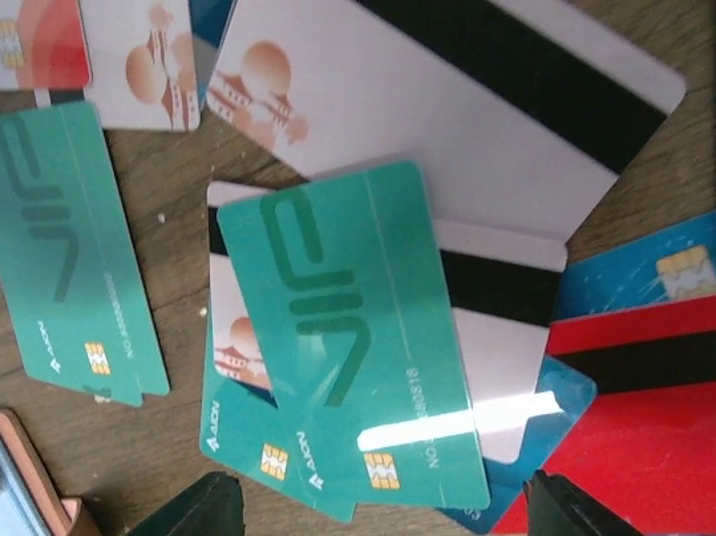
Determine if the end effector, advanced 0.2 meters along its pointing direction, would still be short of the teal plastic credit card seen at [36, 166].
No.
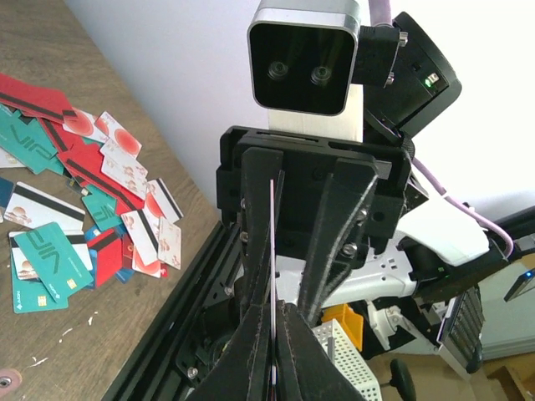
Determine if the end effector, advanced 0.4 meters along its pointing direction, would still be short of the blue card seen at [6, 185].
No.
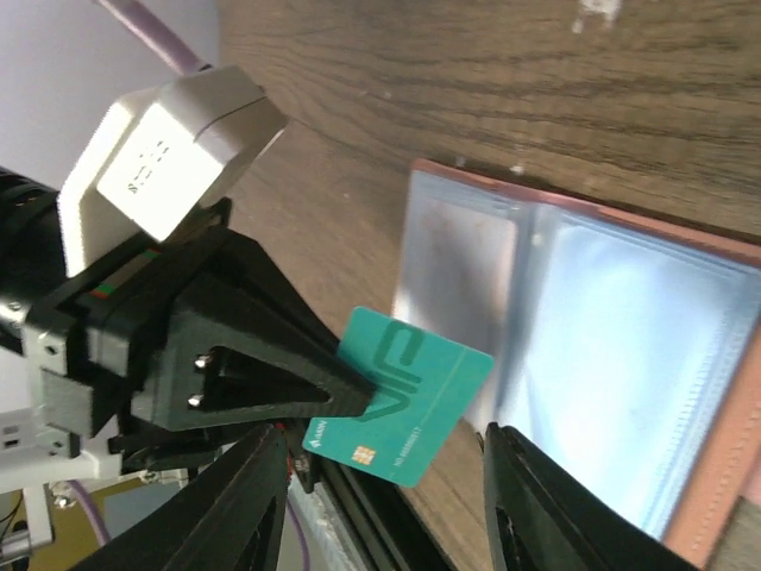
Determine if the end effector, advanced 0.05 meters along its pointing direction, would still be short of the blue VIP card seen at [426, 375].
Yes.
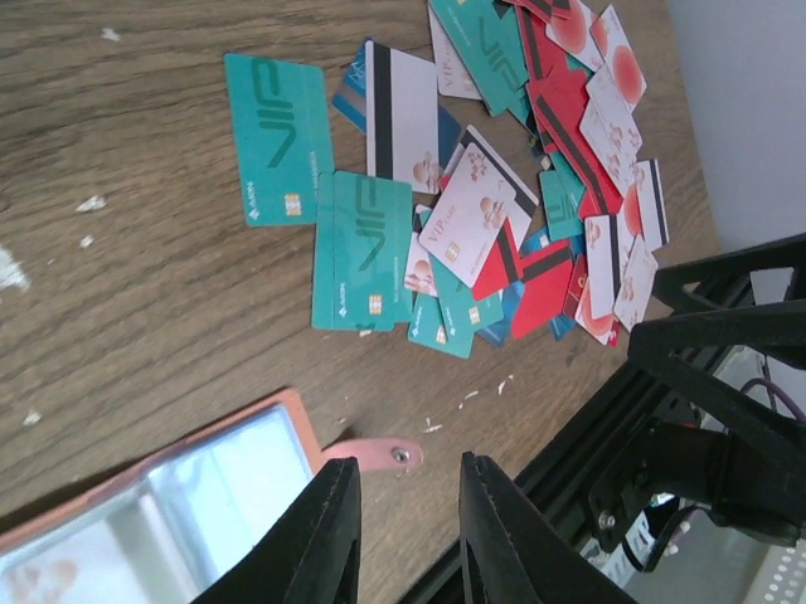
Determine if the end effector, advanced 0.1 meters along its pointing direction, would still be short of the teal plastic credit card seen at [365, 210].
Yes.
